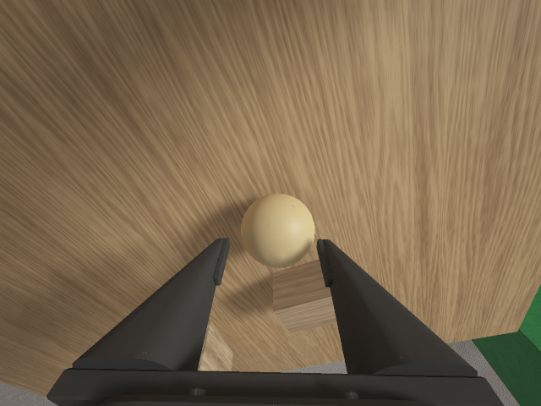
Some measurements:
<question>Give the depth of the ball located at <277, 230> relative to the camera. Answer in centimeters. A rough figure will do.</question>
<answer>about 10 cm</answer>
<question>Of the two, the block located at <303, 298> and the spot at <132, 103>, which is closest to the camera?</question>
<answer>the spot at <132, 103></answer>
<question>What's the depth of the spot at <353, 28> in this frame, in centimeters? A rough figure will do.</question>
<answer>about 9 cm</answer>
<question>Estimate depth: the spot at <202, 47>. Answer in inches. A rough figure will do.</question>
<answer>about 4 in</answer>
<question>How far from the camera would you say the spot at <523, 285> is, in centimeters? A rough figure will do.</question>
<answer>about 19 cm</answer>
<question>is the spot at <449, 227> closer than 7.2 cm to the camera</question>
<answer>no</answer>
